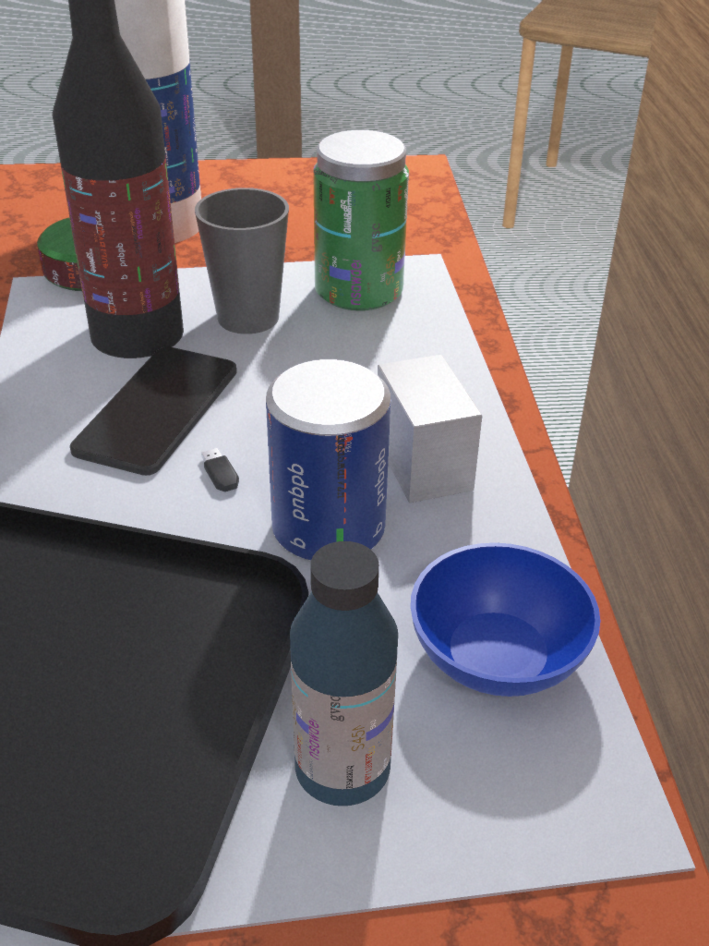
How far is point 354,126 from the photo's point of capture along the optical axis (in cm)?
296.6

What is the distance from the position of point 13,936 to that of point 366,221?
1.883ft

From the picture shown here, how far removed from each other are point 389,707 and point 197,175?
644mm

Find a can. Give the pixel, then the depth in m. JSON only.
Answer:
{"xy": [328, 455], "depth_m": 0.610}

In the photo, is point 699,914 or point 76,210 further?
point 76,210

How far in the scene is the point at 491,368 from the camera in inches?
33.35

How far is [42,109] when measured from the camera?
9.938 ft

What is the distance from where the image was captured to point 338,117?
3011 mm

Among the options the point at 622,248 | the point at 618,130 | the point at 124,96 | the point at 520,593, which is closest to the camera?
the point at 520,593

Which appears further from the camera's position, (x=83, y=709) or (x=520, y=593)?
(x=520, y=593)

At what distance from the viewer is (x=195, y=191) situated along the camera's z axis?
3.260 ft

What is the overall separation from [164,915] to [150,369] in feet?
1.470

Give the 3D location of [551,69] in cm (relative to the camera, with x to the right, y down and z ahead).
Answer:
(62.1, -126.9, 333.8)

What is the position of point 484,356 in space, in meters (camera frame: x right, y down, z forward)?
(0.105, -0.095, 0.860)

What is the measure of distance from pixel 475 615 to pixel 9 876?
289mm

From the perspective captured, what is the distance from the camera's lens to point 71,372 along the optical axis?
83.0 centimetres

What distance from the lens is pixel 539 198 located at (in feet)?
8.621

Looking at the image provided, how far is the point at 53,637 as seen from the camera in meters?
0.616

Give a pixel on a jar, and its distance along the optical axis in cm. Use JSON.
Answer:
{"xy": [360, 219], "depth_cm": 84.6}
